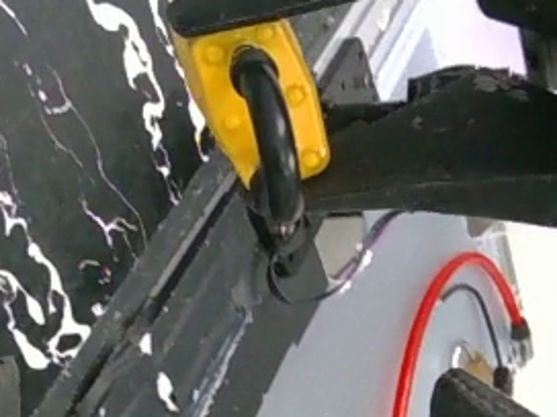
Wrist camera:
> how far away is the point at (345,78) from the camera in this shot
Approx. 66.4 centimeters.
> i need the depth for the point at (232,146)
Approx. 21.3 centimeters.
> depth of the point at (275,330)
Approx. 58.0 centimeters.
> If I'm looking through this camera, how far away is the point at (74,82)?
Approx. 41.8 centimeters.
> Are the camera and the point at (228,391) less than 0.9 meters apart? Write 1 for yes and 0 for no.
1
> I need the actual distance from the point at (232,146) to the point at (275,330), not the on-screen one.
Approx. 37.9 centimeters.
